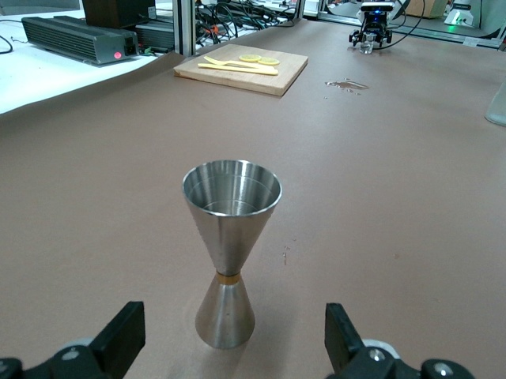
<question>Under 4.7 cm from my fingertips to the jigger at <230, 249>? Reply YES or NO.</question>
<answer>YES</answer>
